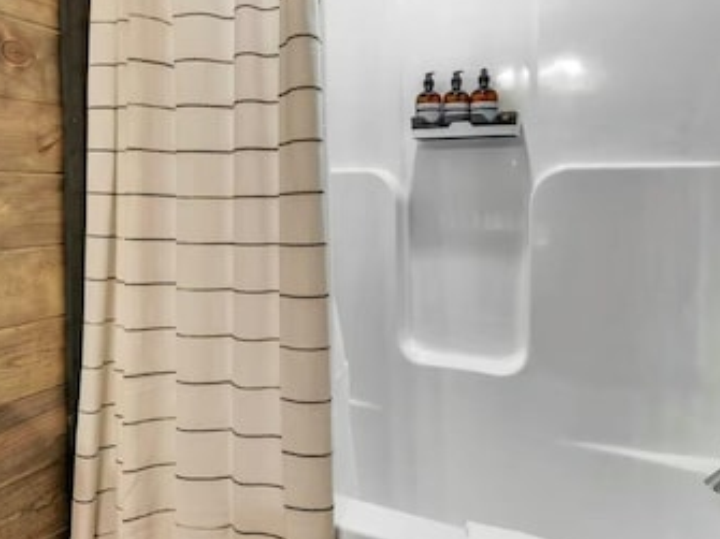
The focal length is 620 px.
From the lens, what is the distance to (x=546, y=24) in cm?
188

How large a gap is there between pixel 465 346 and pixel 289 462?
95cm

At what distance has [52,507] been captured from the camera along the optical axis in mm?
1469

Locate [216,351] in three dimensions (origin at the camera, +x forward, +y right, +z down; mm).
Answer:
(1333, -319, 176)

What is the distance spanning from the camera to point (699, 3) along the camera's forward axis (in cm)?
177

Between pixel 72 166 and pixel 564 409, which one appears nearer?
pixel 72 166

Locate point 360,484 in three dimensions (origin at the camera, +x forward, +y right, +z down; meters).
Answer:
(2.16, -0.02, 0.71)

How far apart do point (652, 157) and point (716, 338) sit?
0.51 meters

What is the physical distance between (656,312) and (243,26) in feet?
4.48

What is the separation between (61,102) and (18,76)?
134mm

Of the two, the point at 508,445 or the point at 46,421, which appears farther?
the point at 508,445

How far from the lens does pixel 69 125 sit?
141 centimetres

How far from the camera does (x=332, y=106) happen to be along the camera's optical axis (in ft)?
7.02

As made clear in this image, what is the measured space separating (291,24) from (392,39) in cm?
94

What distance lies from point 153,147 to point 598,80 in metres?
1.27

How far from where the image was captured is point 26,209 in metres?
1.33

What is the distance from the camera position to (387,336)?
7.01ft

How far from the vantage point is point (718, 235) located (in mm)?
1812

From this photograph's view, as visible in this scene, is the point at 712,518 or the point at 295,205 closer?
the point at 295,205

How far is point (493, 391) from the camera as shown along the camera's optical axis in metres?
2.03

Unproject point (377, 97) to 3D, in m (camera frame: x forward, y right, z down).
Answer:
(2.10, 0.05, -0.59)
